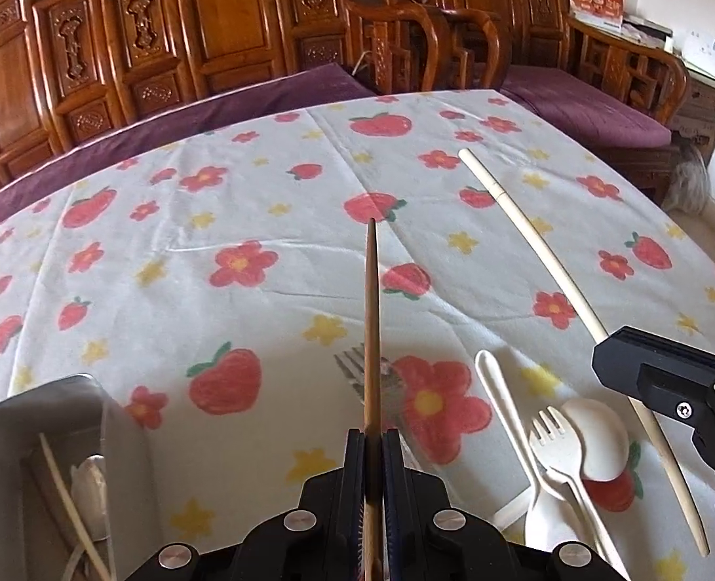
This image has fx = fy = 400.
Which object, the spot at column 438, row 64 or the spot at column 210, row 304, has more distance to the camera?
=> the spot at column 438, row 64
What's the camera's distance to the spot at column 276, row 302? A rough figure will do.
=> 0.28 meters
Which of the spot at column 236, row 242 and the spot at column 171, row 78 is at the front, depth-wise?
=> the spot at column 236, row 242
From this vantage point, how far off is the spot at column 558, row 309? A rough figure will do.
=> 0.27 meters
